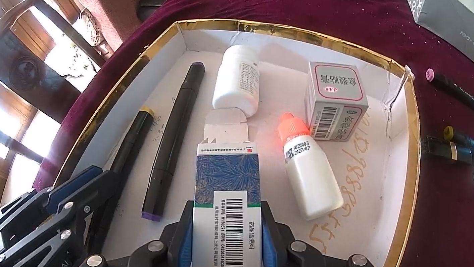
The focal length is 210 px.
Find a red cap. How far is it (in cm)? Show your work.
Location: (290, 126)
Edge pixels: (277, 131), (303, 121)
Apparent size = √((303 − 277)² + (131 − 121)²) = 28 px
Physical size ≈ 1.8 cm
Distance = focal length × physical size ÷ apparent size = 210 × 1.8 ÷ 28 = 13.5 cm
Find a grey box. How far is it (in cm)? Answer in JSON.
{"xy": [335, 98], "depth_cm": 10.1}
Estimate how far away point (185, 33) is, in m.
0.193
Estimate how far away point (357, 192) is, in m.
0.121
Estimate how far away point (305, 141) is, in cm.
11.8
